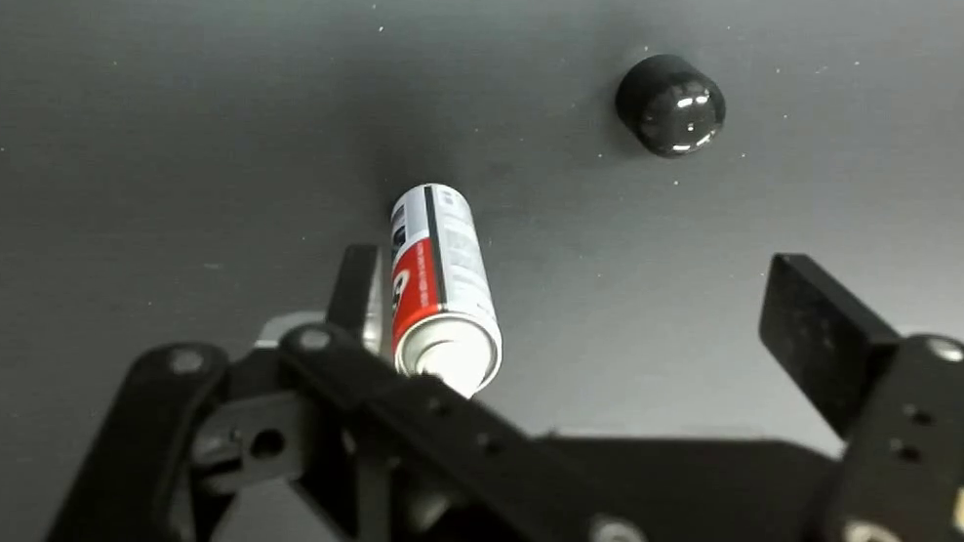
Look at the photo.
Q1. What's the distance to the glossy black domed cap seen at (669, 101) from the camera position?
A. 40 cm
B. 74 cm
A1. A

Q2. Before I do anything, I need to know how wide the glossy black domed cap seen at (669, 101) is.
A. 5 cm
B. 6 cm
C. 9 cm
D. 13 cm
A2. B

Q3. how far away is the spray can seen at (444, 325) from the camera in this shot
A. 7 cm
B. 11 cm
C. 33 cm
D. 19 cm
A3. C

